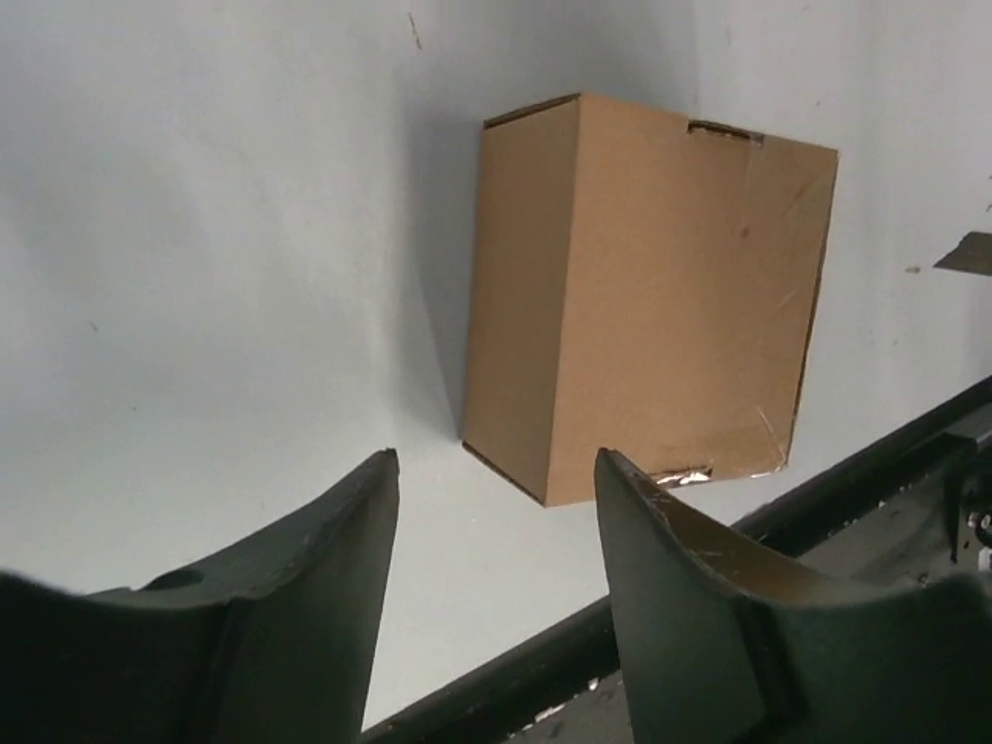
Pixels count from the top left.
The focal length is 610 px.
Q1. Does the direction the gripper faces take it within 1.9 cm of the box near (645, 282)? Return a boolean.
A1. false

